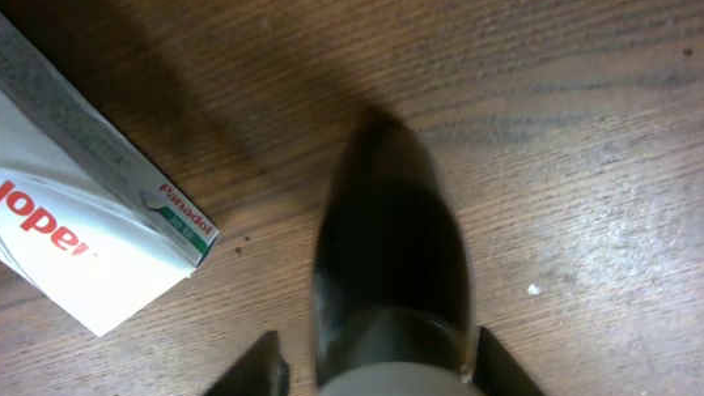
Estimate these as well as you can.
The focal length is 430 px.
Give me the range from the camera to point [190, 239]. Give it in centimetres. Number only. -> 14
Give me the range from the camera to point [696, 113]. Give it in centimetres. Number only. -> 13
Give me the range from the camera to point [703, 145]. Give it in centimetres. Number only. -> 14
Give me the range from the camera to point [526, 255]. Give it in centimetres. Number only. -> 15
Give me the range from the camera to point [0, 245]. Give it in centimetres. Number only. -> 13
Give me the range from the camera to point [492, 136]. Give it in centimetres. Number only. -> 14
